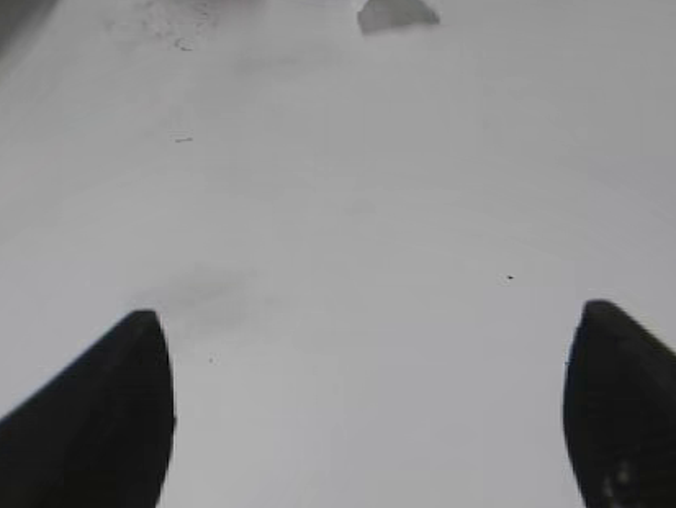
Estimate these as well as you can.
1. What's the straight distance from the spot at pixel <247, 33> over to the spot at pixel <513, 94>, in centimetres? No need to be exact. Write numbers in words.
fourteen centimetres
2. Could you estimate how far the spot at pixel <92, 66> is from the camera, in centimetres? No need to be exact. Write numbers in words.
forty-one centimetres
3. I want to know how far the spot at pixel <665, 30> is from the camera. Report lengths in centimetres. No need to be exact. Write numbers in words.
thirty-nine centimetres
